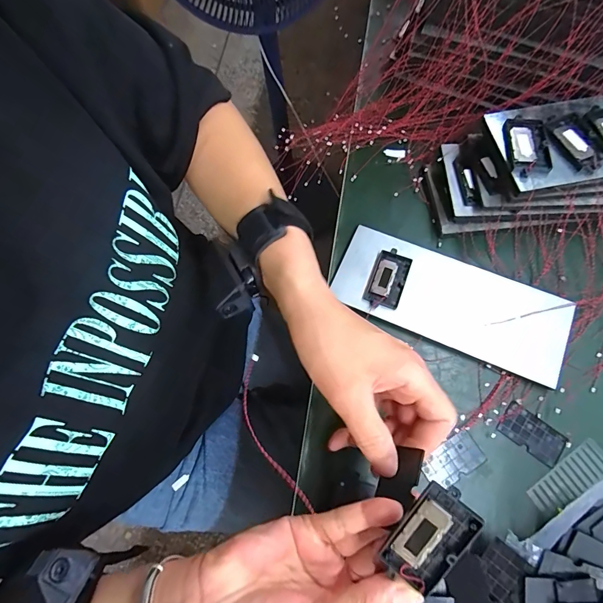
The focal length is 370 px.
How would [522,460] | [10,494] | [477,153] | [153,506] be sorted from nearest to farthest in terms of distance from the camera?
[10,494]
[522,460]
[477,153]
[153,506]

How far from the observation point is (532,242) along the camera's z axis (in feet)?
1.13

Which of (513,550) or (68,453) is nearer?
(68,453)

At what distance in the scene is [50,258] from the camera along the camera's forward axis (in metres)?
0.21

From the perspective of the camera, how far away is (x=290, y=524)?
23.2cm

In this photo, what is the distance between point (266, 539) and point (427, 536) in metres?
0.09

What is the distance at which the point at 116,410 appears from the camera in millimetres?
262

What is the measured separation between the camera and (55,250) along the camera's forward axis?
0.21m

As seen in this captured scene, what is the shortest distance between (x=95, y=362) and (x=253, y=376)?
0.28 m

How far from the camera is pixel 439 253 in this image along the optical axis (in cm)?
34.5

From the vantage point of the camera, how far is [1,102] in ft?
0.62

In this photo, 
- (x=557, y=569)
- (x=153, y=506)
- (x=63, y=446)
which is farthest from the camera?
(x=153, y=506)

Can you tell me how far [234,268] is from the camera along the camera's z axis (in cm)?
29.2

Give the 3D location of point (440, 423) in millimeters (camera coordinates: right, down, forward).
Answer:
(87, 76, 235)

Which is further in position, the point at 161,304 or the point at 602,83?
the point at 602,83

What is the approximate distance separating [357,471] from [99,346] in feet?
0.69

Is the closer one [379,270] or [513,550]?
[513,550]

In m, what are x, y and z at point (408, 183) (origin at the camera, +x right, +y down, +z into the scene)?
(0.108, -0.120, 0.378)

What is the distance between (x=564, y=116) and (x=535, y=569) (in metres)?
0.35

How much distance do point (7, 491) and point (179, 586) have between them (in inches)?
4.23

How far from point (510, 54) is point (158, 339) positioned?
40.5 cm

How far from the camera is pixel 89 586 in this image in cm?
22.9

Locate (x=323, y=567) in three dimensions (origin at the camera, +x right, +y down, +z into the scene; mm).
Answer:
(14, 163, 228)
